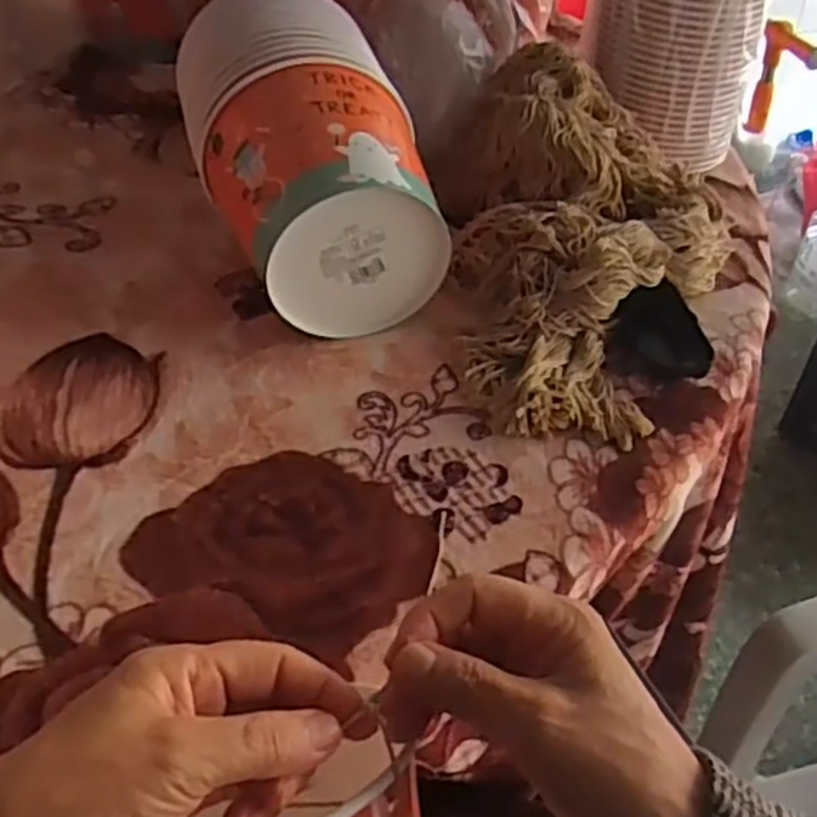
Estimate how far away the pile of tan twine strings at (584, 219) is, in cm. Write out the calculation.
Opposite edges: (549, 40), (549, 434)
Actual span ≈ 31.5 cm
Apparent span = 434 - 40 = 394 px
Focal length ≈ 850 px
Distance from the camera = focal length · actual span / apparent span = 850 · 31.5 / 394 = 68.0 cm
